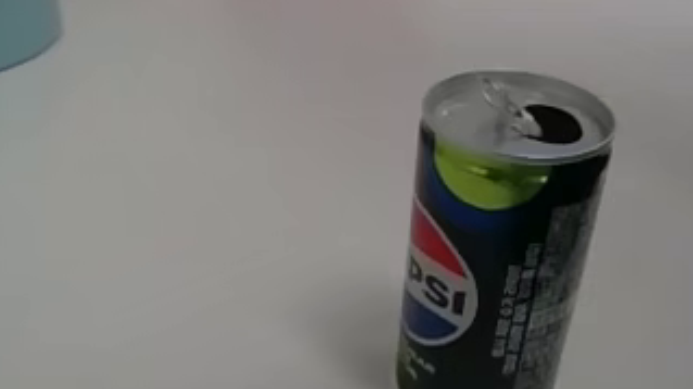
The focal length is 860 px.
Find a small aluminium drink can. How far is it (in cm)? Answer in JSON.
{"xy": [507, 259], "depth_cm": 23.0}
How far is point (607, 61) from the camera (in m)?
0.53
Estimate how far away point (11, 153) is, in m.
0.41
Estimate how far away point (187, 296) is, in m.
0.33
